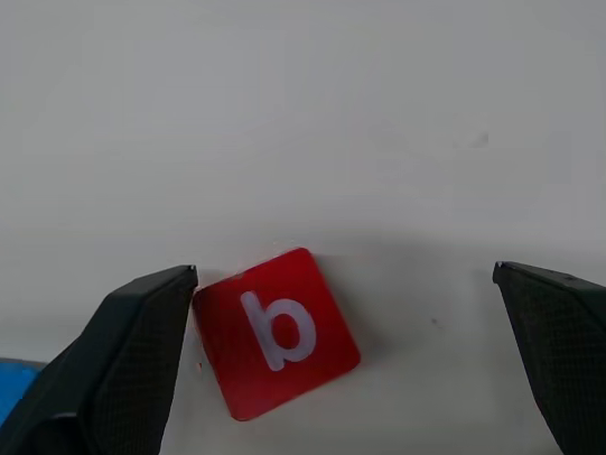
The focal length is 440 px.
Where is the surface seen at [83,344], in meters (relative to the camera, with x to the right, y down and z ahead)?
(-0.033, 0.017, 0.065)

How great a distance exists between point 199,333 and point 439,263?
6.4cm

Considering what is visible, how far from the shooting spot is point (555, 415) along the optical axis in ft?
0.260

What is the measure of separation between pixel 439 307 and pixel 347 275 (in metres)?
0.025

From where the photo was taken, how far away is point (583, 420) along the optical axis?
0.071 meters

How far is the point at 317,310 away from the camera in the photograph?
0.101 m

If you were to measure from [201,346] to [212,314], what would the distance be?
0.047 ft

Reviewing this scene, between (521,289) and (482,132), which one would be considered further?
(482,132)

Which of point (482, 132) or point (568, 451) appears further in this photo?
point (482, 132)

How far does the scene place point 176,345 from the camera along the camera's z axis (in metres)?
0.088

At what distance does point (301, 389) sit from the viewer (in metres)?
0.097

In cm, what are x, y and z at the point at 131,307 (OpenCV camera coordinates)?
(-2.8, 1.3, 7.2)

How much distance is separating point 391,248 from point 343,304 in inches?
0.78

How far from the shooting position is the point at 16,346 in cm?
10.7

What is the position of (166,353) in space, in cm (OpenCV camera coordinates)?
(-2.6, 2.4, 8.2)

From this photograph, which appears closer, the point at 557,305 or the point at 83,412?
the point at 83,412

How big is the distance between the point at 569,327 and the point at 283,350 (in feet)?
0.186

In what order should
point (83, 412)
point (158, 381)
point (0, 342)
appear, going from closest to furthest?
point (83, 412)
point (158, 381)
point (0, 342)

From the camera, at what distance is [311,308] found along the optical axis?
102 millimetres

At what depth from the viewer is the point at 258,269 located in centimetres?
10.4

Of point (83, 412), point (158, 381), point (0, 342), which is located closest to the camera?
point (83, 412)

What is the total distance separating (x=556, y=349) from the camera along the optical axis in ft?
0.260

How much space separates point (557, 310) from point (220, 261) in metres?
0.078
